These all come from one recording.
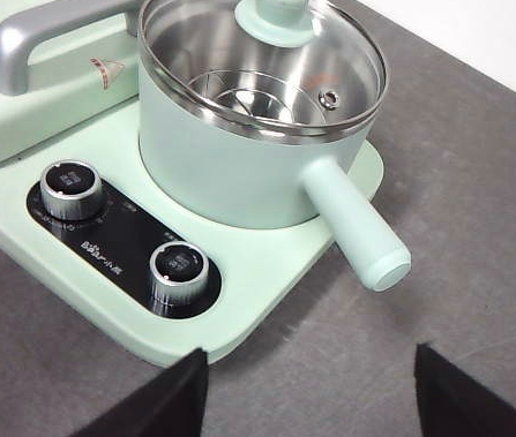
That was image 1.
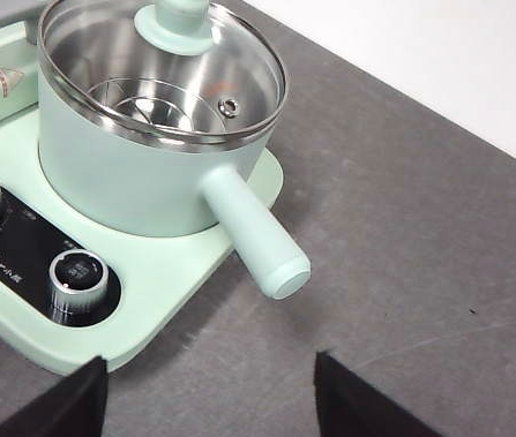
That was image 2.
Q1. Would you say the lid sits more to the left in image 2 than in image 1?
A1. yes

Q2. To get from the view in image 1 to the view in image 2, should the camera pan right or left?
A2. right

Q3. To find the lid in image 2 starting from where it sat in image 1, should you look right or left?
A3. left

